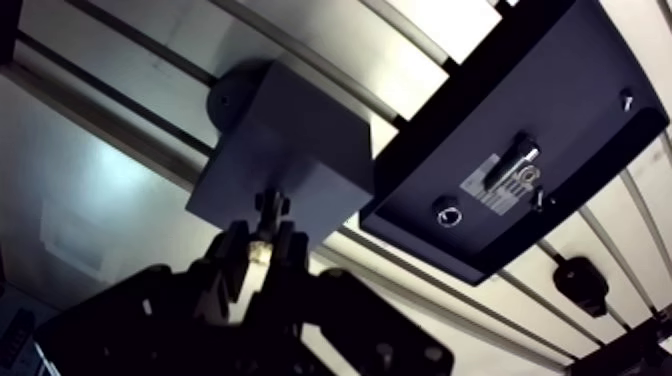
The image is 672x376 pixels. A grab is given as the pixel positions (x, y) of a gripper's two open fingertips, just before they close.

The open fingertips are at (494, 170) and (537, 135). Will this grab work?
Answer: No

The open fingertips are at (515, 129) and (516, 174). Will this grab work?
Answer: No

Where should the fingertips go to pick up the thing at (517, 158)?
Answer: [[491, 154], [520, 173]]

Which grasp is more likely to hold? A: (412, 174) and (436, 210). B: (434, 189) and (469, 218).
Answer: B

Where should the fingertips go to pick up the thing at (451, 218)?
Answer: [[425, 193], [461, 225]]

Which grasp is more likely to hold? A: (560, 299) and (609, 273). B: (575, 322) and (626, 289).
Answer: A

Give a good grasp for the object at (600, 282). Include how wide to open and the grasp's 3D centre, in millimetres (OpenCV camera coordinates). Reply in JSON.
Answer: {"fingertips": [[559, 303], [610, 264]], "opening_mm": 74, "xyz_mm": [268, 92, 335]}

